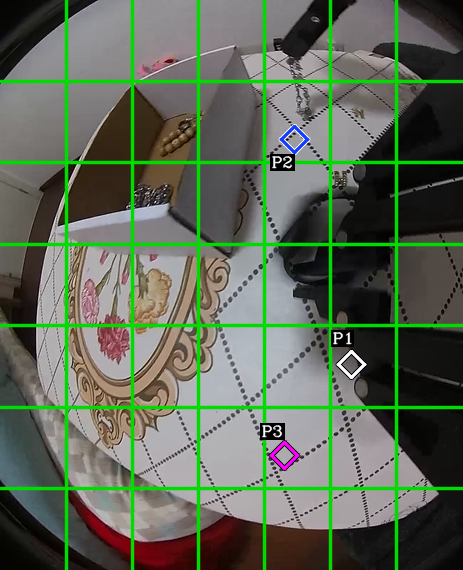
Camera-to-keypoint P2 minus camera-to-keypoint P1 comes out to 3.4 cm.
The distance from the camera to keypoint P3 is 11.4 cm.
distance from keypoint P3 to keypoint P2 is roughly 24.0 cm
